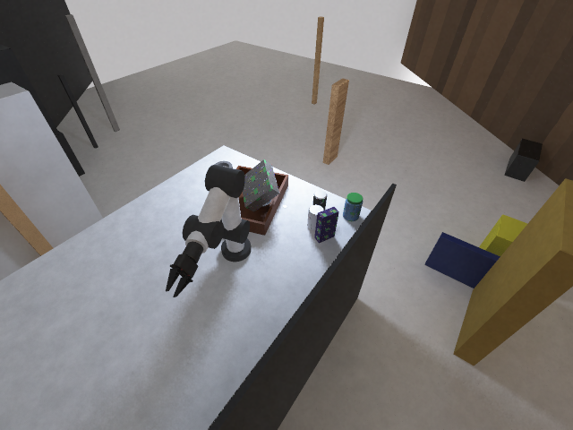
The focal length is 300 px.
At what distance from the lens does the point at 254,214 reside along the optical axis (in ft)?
5.036

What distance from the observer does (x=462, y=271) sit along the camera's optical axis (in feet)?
7.100

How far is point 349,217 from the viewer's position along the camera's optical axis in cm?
148.8

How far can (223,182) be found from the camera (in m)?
1.039

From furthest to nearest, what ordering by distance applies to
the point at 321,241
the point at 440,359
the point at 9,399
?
the point at 440,359, the point at 321,241, the point at 9,399

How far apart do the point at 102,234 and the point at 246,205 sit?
69.7 centimetres

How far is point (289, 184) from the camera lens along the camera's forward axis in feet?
5.630

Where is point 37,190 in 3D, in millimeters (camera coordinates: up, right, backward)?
(145, -1468, -1765)

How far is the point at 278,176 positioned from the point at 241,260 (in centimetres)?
56.4

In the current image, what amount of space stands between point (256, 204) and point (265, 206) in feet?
0.261

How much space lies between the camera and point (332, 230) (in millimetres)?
1395

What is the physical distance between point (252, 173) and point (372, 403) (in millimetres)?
1422

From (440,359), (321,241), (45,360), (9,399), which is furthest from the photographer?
(440,359)

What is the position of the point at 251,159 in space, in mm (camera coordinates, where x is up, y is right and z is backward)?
(347, -223, -1891)

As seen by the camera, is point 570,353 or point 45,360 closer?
point 45,360

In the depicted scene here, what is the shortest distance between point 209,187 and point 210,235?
0.171 metres

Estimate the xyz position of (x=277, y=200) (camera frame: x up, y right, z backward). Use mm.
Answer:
(76, -44, -1542)

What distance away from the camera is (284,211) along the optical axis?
1.557 m

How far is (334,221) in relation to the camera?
53.29 inches

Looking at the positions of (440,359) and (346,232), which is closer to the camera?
(346,232)

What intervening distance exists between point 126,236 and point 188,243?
1.899ft

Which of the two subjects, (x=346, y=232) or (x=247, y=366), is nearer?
(x=247, y=366)

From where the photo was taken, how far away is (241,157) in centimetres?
191.1
